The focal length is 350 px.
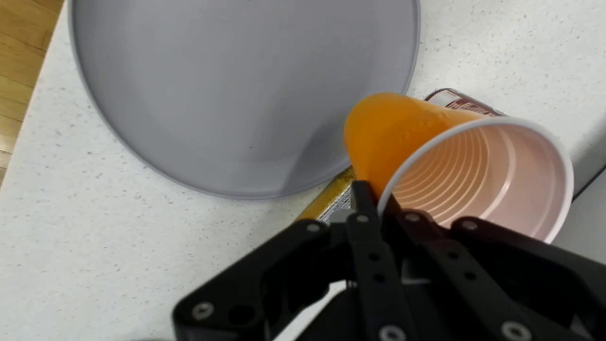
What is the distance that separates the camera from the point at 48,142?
27.3cm

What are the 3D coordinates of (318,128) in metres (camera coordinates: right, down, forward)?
(0.011, -0.036, 0.329)

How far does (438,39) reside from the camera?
32.1cm

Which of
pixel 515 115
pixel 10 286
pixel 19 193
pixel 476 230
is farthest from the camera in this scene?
pixel 515 115

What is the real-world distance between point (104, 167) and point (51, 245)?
9.6cm

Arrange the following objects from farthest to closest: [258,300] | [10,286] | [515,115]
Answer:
1. [515,115]
2. [10,286]
3. [258,300]

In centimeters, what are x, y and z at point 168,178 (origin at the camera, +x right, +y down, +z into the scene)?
(-11.8, 1.0, 29.6)

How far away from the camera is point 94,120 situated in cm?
27.4

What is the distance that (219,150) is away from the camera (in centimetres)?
31.3

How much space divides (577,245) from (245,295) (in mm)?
563

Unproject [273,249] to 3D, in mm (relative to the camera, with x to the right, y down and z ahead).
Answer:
(-10, 26, 107)

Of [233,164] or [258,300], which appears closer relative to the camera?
[258,300]

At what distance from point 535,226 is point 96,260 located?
366mm

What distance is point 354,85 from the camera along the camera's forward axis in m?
0.317

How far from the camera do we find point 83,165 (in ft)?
0.949

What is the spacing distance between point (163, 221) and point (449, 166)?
0.265m

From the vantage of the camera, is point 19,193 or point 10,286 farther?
point 10,286

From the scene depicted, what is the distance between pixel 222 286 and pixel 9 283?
14.02 inches

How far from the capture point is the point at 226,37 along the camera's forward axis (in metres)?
0.267

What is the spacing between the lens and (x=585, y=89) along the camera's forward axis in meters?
0.404

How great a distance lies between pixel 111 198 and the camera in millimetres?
311

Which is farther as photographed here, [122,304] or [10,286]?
[122,304]

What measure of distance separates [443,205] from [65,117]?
0.926 ft
